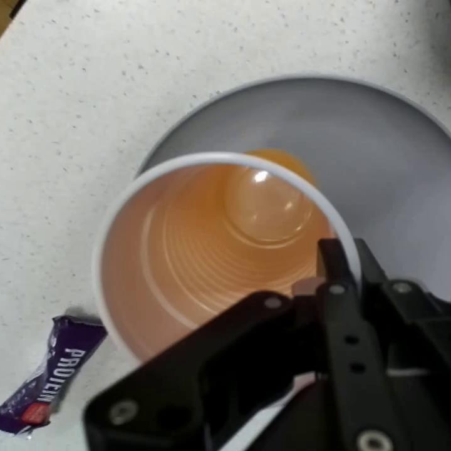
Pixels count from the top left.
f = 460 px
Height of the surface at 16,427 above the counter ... 3 cm
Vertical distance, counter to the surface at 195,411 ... 25 cm
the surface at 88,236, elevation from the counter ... 0 cm
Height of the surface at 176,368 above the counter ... 24 cm
